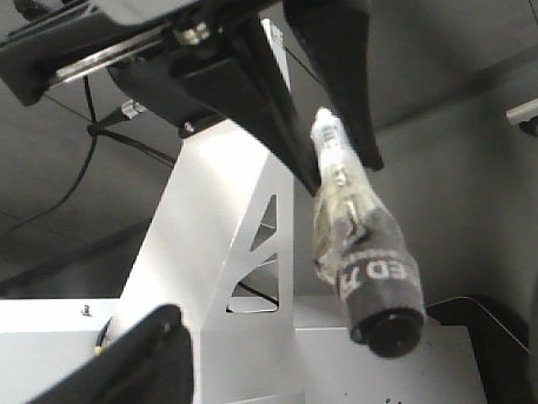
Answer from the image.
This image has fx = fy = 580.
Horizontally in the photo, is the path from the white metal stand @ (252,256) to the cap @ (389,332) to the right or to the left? Right.
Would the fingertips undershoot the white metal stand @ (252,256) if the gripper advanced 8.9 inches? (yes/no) Yes.
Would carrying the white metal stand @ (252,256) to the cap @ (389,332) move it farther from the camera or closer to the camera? Closer.
